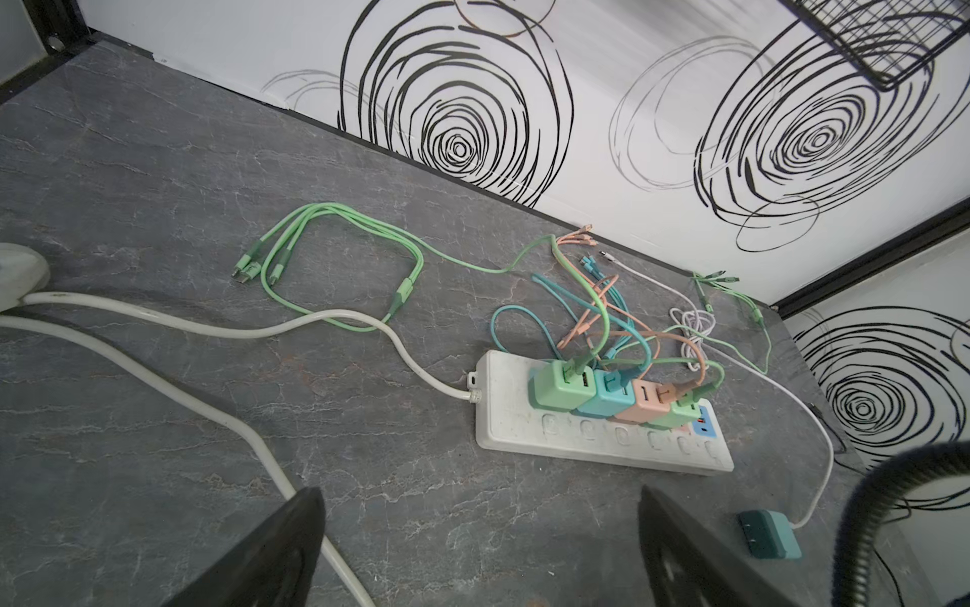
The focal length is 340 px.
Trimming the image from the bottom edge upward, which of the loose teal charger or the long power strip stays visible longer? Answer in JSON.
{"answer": "the long power strip"}

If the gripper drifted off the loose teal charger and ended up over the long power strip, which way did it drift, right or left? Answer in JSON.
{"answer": "left"}

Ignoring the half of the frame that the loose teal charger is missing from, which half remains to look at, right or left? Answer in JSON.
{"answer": "right"}

